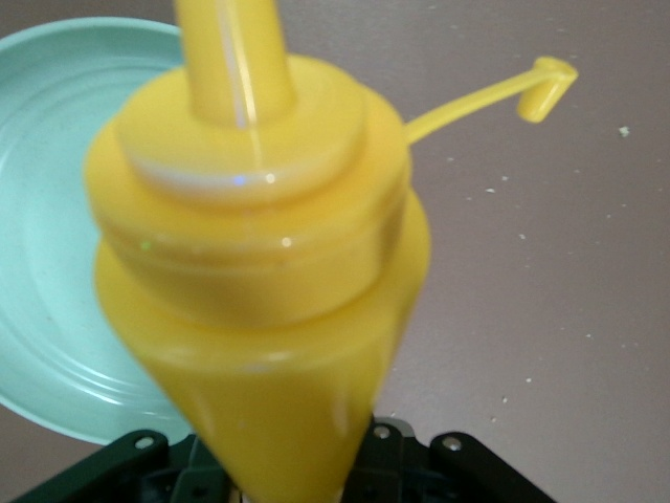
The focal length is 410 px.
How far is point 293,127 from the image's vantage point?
0.559 feet

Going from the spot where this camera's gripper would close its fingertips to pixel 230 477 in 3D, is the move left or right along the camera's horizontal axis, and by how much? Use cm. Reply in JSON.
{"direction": "left", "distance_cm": 1.7}

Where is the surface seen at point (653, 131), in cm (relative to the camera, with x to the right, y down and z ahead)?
(17.5, -6.7, 22.2)

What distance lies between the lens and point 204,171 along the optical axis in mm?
147

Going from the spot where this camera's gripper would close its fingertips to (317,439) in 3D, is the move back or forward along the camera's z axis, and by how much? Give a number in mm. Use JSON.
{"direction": "back", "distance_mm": 55}

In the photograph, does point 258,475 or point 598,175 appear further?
point 598,175

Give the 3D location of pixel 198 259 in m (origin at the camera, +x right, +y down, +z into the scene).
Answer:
(-0.048, 0.002, 0.138)

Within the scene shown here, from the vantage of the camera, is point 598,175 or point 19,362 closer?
point 19,362

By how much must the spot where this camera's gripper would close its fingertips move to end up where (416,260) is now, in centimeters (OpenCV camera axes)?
(5.4, -5.6, 6.1)

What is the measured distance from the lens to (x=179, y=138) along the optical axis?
0.507ft

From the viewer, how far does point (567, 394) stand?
0.269 metres

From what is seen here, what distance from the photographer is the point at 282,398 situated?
11.4 centimetres

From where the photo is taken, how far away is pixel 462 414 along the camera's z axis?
262 mm

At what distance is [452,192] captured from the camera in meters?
0.218

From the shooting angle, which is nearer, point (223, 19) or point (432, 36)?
point (223, 19)

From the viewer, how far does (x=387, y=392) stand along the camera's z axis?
0.820 feet

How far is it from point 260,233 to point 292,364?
5.0 cm

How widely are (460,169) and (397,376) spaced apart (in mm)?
128

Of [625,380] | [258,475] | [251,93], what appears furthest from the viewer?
[625,380]

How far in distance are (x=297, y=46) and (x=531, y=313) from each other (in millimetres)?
200

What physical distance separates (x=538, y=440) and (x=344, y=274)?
0.209 metres

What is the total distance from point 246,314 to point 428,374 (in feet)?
0.506

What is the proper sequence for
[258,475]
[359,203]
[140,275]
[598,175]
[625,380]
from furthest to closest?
[625,380]
[598,175]
[359,203]
[140,275]
[258,475]

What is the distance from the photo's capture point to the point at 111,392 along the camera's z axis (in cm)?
21.4

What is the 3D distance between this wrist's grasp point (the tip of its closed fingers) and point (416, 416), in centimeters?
12.1

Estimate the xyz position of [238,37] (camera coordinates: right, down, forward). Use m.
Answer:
(-0.041, -0.089, 0.166)

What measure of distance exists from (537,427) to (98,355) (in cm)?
27.7
